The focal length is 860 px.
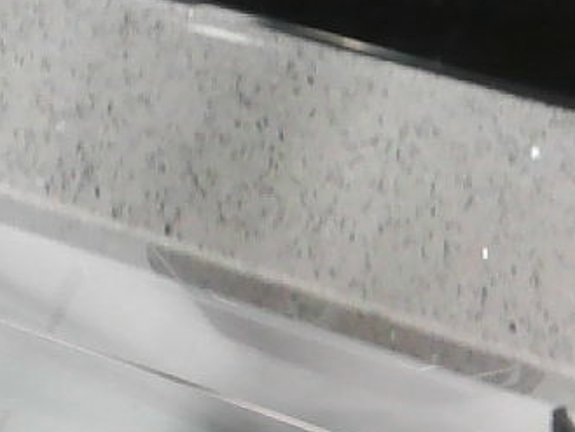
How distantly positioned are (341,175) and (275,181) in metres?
0.021

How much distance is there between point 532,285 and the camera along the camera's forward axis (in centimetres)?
25.1

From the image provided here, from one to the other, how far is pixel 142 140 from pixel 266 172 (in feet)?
0.143

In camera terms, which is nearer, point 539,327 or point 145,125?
point 539,327

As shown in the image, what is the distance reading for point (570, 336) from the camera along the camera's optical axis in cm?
24.3

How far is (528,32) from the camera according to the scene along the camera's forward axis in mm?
283

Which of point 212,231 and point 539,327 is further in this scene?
point 212,231

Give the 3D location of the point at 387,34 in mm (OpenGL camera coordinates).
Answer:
(34, 61, -292)

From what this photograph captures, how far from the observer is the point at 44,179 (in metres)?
0.292

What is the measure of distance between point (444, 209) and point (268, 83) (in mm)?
75

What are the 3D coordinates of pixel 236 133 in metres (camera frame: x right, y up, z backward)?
(-0.016, 0.027, -0.289)

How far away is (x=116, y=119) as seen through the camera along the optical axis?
0.977 feet

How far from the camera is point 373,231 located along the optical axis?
0.267 m

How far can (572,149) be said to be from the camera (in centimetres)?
26.8

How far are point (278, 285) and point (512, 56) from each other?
0.351 feet

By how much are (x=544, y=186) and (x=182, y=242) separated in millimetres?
115

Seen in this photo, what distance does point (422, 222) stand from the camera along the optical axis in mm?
265

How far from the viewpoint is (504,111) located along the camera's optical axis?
0.278 m

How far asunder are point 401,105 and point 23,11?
0.456 ft

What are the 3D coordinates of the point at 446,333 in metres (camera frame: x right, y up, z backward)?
(0.047, -0.035, -0.250)
